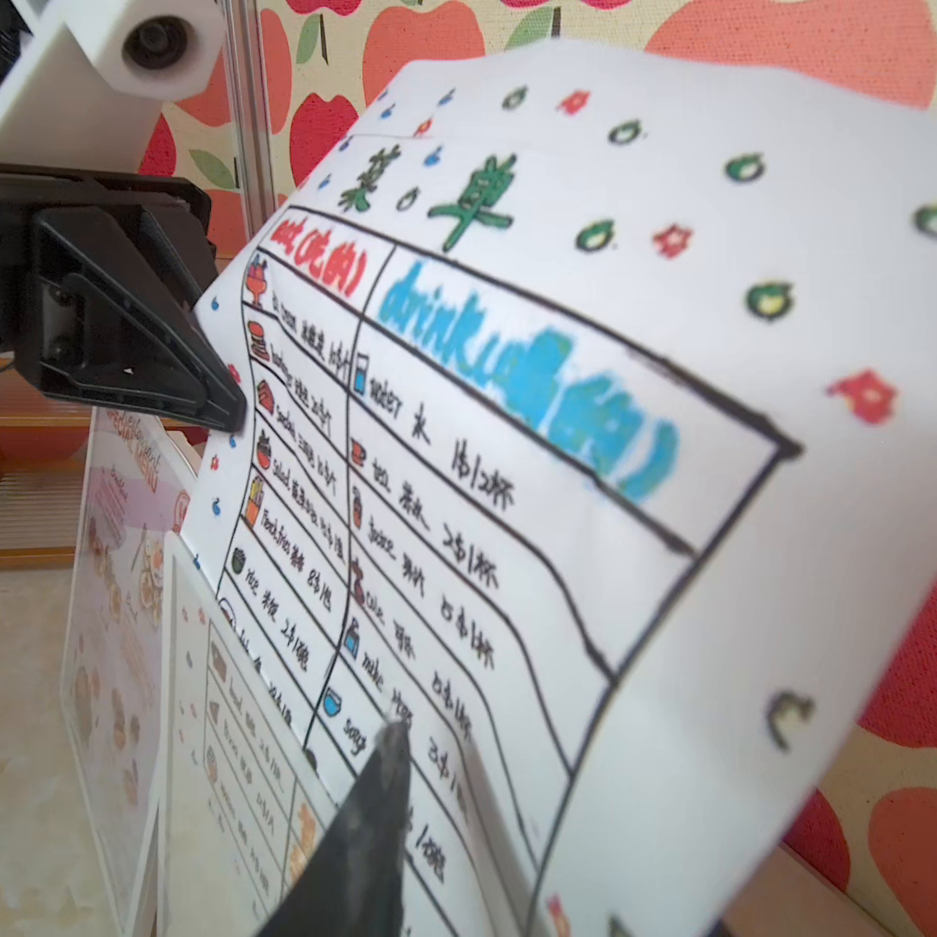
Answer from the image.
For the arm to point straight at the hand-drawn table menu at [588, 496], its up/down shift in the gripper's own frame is 4.9 centimeters up.
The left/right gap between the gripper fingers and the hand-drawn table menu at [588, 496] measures 1.4 centimeters right.
